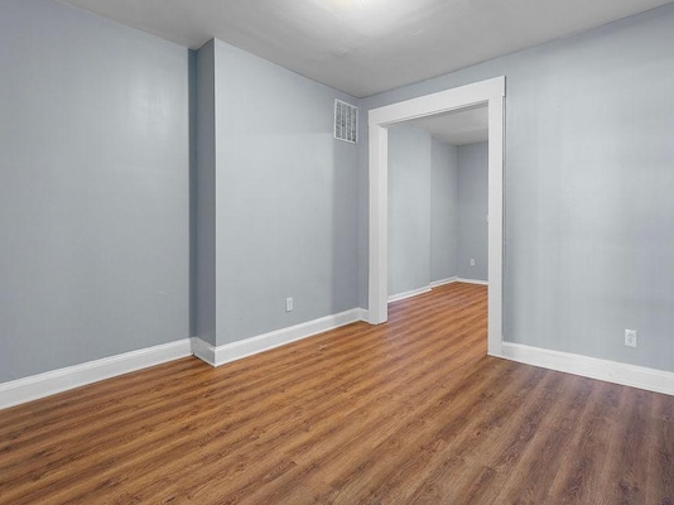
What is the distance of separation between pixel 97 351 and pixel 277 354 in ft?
4.41

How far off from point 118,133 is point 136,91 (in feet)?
1.23

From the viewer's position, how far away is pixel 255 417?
234cm

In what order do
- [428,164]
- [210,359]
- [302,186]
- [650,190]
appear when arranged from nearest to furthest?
1. [650,190]
2. [210,359]
3. [302,186]
4. [428,164]

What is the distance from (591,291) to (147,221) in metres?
3.51

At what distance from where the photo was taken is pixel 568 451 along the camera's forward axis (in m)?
1.94

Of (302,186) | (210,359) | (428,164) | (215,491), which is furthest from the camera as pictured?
(428,164)

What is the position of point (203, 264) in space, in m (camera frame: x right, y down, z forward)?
(-1.13, 0.10, 3.28)

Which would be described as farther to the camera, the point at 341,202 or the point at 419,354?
the point at 341,202

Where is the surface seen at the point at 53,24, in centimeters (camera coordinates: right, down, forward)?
(-190, -153, 255)

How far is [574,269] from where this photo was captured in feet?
9.48

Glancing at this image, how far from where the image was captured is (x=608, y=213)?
2716 mm

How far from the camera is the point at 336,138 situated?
4145 millimetres

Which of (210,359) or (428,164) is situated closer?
(210,359)

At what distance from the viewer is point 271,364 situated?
10.4ft

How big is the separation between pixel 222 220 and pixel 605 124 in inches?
120

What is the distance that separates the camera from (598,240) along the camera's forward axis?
2.77 m

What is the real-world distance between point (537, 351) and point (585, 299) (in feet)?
1.87

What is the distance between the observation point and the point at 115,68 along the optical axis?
9.31 ft

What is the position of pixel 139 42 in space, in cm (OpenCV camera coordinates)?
(-154, -165, 294)

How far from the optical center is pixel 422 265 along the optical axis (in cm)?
627

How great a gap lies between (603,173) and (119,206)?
3.66 metres

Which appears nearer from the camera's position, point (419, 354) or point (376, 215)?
point (419, 354)
